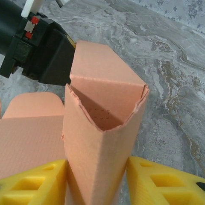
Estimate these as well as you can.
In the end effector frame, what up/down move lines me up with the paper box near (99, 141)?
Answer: 3.4 centimetres up
